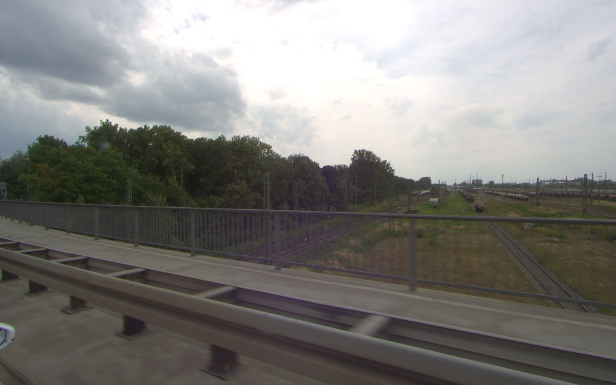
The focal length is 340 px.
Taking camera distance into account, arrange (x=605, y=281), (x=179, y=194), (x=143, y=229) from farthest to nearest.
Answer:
(x=179, y=194), (x=605, y=281), (x=143, y=229)

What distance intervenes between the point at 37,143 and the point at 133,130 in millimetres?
17733

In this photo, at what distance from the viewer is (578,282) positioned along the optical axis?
113ft

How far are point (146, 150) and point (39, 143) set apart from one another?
62.3 ft

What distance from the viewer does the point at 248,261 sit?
47285mm

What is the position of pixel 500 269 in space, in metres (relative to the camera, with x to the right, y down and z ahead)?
(22.72, 8.77, 39.42)

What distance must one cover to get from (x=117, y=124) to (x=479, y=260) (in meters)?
71.5

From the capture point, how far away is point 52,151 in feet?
182

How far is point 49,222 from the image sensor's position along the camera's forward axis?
1302cm

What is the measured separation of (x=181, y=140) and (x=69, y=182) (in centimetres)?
3089

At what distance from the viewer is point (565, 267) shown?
40591 millimetres

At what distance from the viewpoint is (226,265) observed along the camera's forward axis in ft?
146

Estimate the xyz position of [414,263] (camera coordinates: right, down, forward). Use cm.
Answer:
(1382, 882, 4353)

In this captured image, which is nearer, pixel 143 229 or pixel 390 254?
pixel 143 229

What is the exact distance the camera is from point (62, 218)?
1201 centimetres

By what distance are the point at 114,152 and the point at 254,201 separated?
25645 mm

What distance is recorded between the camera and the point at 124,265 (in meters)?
6.48

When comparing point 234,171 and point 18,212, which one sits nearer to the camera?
point 18,212

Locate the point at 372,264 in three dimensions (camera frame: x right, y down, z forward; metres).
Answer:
(8.38, 8.92, 43.24)

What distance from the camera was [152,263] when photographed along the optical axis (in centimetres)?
665

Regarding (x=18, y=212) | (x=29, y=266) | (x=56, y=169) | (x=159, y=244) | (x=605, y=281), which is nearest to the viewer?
(x=29, y=266)

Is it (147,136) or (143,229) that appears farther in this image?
(147,136)

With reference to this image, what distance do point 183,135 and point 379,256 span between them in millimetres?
55293
